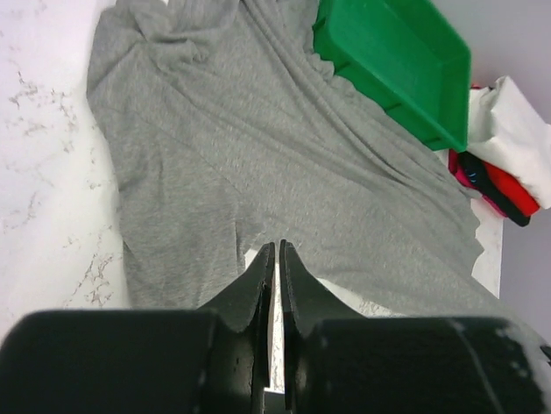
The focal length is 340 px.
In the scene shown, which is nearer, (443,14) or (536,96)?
(443,14)

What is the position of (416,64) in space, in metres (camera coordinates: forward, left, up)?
(0.683, -0.283, 0.286)

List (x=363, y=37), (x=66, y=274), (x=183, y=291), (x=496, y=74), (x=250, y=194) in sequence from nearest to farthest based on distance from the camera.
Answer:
(x=66, y=274) → (x=183, y=291) → (x=250, y=194) → (x=363, y=37) → (x=496, y=74)

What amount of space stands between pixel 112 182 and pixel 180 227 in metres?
0.08

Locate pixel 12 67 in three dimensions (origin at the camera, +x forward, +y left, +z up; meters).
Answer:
(0.299, 0.229, 0.121)

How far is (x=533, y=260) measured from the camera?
80.5 cm

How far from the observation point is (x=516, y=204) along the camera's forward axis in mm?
722

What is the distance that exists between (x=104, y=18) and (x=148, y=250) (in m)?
0.24

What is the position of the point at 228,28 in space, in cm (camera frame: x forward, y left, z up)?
(43.2, 6.0, 22.5)

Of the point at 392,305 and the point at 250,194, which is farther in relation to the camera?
the point at 392,305

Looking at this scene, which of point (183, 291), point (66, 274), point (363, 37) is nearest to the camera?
point (66, 274)

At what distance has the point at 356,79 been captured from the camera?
1.738 feet

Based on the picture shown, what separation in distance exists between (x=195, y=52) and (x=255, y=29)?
109 millimetres

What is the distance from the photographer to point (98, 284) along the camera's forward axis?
31.8cm

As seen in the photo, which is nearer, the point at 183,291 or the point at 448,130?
the point at 183,291

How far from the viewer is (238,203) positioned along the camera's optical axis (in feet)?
1.36

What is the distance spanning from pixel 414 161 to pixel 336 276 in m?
0.29

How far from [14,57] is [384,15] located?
594 mm

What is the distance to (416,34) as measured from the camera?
2.253ft

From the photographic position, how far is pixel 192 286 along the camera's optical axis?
0.37 meters

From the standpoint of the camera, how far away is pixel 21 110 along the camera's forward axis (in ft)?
0.98

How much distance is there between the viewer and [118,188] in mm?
337

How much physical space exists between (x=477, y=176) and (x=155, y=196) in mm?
626
